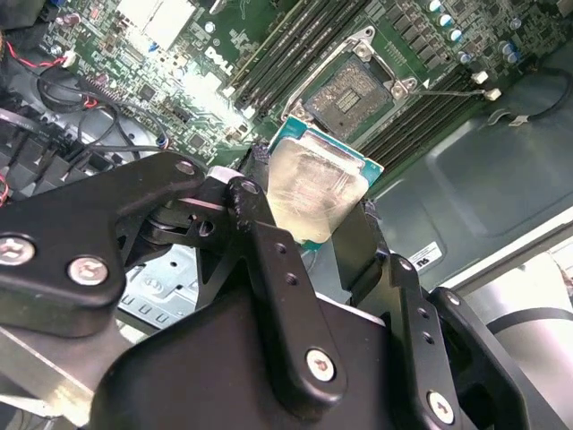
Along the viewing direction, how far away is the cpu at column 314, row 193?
The camera is 146 mm from the cpu at column 314, row 193.
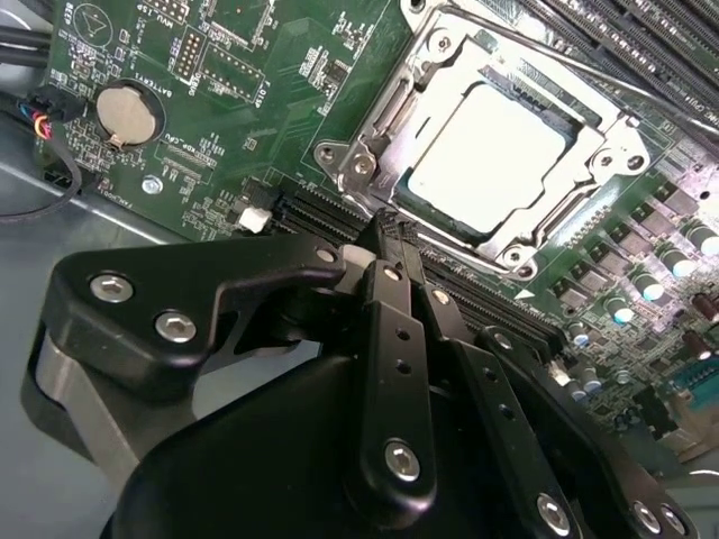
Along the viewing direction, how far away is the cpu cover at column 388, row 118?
The camera is 146 mm from the cpu cover at column 388, row 118.
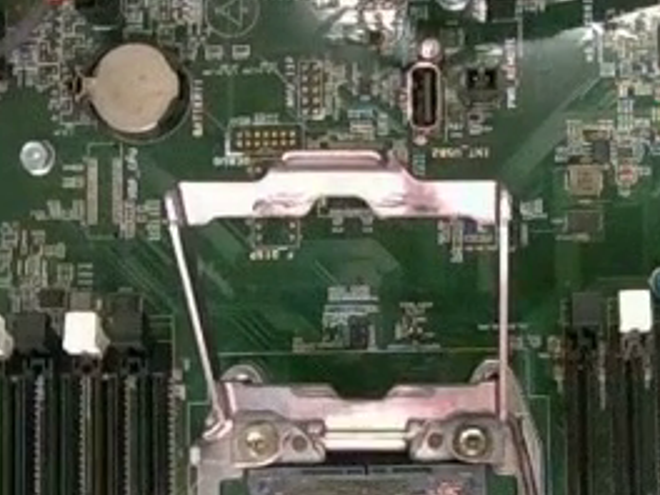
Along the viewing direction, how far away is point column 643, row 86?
The camera is 216 mm from point column 643, row 86.
